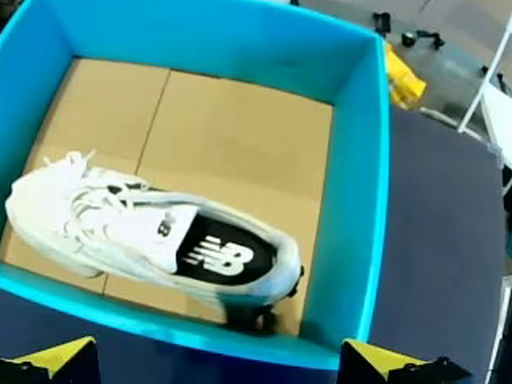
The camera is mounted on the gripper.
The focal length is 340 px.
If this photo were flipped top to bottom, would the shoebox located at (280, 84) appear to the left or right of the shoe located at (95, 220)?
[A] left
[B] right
B
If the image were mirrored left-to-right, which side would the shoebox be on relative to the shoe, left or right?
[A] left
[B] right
A
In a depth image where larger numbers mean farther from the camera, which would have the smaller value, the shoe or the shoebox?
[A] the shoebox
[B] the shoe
B
